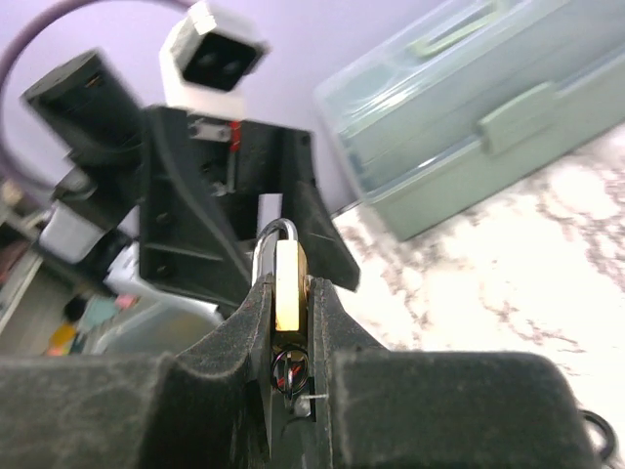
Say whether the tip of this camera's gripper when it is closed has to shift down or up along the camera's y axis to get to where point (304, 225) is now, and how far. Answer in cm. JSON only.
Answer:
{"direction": "up", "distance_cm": 2.8}

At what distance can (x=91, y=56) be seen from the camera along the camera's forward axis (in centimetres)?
23.8

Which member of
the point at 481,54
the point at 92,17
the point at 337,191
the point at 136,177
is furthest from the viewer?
the point at 337,191

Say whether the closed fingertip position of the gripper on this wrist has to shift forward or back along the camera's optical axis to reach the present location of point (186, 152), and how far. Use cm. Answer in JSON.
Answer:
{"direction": "forward", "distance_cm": 5.3}

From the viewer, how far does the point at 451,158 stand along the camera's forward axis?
477mm

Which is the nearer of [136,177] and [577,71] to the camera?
[136,177]

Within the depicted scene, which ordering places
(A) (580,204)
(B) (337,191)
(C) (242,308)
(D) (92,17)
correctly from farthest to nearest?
(B) (337,191), (D) (92,17), (A) (580,204), (C) (242,308)

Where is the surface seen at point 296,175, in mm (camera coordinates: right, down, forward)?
(-14, -44, 271)

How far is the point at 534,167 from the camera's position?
0.526 metres

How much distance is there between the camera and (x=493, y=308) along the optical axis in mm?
441

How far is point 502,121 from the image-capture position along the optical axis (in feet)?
1.471

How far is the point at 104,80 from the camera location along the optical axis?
244 millimetres

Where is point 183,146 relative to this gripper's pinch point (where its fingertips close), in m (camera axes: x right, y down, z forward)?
(-0.064, -0.068, 0.053)

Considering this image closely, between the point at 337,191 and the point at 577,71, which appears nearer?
the point at 577,71

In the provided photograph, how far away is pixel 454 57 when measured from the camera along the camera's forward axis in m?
0.431

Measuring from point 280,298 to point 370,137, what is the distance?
0.382 meters

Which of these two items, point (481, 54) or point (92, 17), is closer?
point (481, 54)

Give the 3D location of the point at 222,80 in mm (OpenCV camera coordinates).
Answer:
(-60, -100, 244)

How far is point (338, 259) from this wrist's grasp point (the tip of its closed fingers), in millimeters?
106

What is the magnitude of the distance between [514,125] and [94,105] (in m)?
0.436

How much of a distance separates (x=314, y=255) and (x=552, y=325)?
292 millimetres

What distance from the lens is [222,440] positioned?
0.055 metres

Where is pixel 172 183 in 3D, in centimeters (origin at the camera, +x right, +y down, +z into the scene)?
(-7.5, -2.8, 20.0)

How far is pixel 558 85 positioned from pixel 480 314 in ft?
0.940

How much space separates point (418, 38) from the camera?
0.508m

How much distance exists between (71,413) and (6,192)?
2720mm

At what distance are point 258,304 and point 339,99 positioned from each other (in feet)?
1.479
